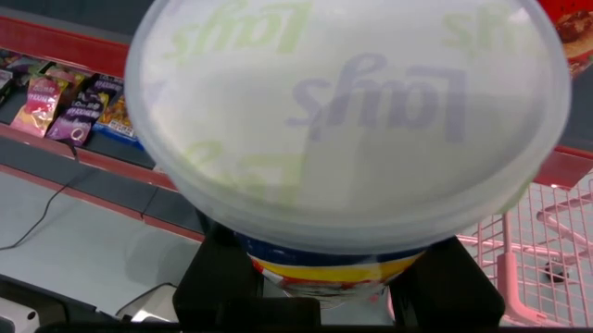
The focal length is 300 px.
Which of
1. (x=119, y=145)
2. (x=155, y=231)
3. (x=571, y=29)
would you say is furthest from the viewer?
(x=155, y=231)

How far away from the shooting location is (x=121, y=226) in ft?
3.845

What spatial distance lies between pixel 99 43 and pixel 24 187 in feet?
4.280

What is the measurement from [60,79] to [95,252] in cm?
66.1

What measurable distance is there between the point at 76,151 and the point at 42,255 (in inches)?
26.75

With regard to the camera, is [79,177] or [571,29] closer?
[571,29]

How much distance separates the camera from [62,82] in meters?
0.811

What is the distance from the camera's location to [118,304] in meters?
1.083

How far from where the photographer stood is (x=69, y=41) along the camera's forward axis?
33.9cm

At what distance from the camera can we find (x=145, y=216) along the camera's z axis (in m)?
1.119

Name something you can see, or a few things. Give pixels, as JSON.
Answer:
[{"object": "pink wire cart", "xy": [546, 250]}]

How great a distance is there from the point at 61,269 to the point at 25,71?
71.6 cm

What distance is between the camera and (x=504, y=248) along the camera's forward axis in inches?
16.54

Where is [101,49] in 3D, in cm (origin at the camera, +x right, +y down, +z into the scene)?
(-21.2, -13.2, 33.2)

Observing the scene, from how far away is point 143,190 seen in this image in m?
1.137

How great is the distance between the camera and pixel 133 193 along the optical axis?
1134 mm

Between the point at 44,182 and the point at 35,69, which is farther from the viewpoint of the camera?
the point at 44,182

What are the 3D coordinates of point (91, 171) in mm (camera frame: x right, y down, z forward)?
(-788, 9, 1175)
